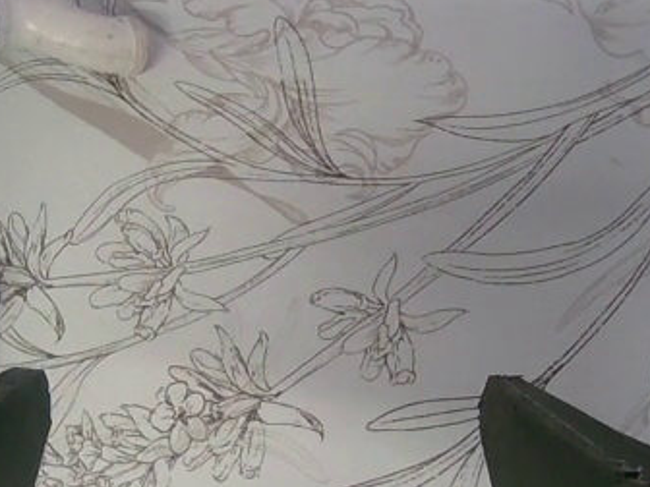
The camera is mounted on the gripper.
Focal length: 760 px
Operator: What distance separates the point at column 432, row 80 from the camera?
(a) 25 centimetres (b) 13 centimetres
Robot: a
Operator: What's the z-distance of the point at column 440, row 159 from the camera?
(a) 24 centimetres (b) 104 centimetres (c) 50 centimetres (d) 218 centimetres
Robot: a
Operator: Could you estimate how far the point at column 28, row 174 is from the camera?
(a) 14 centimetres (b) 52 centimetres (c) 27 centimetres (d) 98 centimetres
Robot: c
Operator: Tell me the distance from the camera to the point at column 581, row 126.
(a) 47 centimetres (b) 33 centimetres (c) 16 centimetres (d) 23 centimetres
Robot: d
